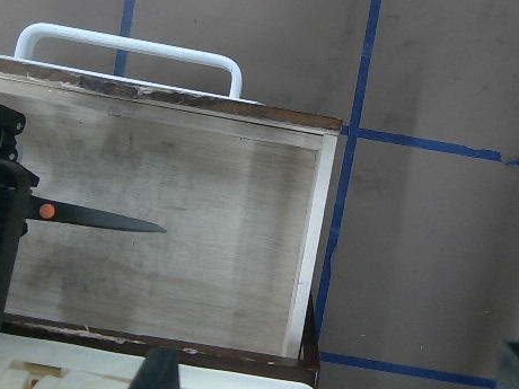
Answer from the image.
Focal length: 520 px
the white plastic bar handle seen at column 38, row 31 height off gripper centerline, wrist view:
132 millimeters up
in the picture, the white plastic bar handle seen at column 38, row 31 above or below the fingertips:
above
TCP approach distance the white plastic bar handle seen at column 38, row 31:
231 millimeters
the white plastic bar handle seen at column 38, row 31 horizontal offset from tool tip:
200 millimeters to the left
